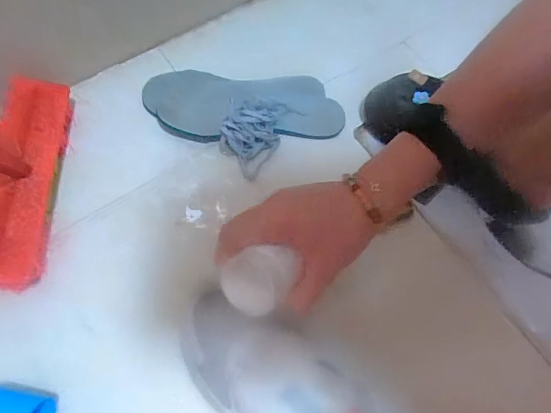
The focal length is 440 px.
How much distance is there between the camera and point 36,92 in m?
0.502

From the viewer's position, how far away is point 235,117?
0.530 metres

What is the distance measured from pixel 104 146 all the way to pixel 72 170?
47mm

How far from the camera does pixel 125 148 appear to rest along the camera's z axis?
53.7 cm

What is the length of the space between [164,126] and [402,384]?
0.398m

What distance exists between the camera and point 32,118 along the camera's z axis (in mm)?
492

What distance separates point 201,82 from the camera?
547mm

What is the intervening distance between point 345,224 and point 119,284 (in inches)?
10.57

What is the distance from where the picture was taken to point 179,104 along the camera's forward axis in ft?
1.772

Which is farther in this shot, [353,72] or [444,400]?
[353,72]

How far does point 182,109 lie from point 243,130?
0.081 metres

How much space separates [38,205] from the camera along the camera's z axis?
1.583 feet

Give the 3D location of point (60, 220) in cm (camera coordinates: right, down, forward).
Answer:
(-24.2, 1.5, 50.0)

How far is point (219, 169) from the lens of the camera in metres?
0.511

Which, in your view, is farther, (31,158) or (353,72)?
(353,72)

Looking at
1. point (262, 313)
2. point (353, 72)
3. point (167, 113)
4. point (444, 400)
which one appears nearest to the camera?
point (262, 313)

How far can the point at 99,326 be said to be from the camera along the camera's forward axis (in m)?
0.463

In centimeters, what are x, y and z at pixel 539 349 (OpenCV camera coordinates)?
(28.2, 15.2, 45.5)

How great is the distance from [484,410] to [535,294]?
13.8 centimetres

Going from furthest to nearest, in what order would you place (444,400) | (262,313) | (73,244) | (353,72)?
(353,72) > (73,244) > (444,400) > (262,313)

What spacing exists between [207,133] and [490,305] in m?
0.379

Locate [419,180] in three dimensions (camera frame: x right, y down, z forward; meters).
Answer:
(0.109, -0.020, 0.327)

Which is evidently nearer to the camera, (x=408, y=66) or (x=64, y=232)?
(x=64, y=232)
